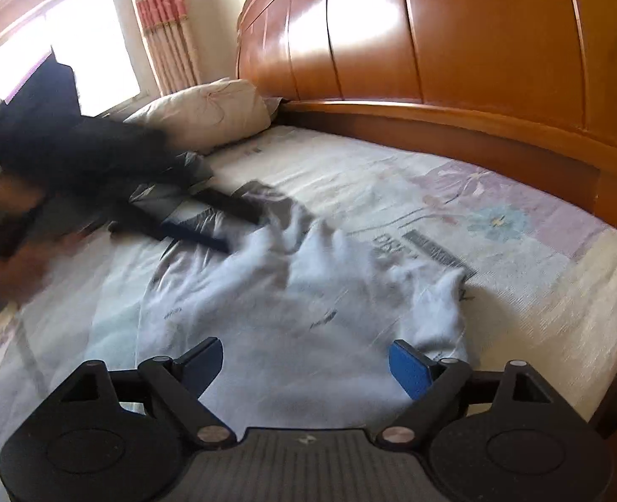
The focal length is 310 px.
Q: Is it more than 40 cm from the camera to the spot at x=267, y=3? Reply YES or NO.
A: YES
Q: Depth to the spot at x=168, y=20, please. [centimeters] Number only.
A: 170.2
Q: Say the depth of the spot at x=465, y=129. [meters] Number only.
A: 0.333
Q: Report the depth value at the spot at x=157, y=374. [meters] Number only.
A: 0.076
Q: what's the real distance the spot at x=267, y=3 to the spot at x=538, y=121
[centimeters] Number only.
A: 103.6
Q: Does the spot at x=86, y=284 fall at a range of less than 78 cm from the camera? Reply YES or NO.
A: YES
